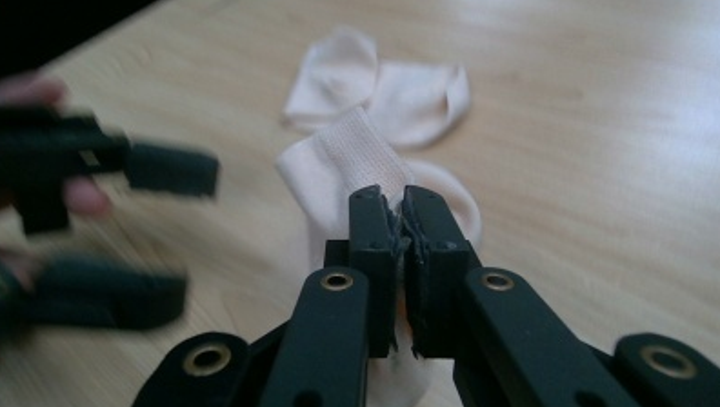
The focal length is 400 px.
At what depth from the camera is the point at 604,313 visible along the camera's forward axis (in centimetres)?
16.4

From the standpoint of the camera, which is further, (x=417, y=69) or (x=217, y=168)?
(x=417, y=69)

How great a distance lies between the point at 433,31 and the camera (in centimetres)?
31.4

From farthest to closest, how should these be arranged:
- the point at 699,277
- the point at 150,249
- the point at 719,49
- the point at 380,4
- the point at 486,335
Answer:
the point at 380,4 → the point at 719,49 → the point at 150,249 → the point at 699,277 → the point at 486,335

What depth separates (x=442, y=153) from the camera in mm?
230

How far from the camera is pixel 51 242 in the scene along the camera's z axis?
0.229 metres

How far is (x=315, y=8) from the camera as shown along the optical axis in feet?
1.200

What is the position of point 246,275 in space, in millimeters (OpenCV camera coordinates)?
(-57, 36, 198)

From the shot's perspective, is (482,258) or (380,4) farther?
(380,4)

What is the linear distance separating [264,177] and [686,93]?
259mm

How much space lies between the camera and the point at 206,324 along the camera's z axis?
0.184m

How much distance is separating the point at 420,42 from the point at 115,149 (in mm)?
230

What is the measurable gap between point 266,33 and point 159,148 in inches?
8.39

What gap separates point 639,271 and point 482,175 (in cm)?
8.4

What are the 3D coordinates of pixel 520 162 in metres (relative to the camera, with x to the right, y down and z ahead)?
(0.090, -0.023, 0.219)

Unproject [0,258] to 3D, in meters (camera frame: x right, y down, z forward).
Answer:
(-0.104, 0.016, 0.114)

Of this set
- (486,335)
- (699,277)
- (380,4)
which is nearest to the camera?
(486,335)

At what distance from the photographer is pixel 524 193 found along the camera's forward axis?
0.674 feet

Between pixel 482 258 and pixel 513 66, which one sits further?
pixel 513 66

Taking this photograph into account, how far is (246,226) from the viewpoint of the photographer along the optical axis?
21.7 cm

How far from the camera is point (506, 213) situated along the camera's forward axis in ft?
0.656

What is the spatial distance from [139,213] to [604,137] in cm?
27.3

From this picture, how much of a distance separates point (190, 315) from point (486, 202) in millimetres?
157
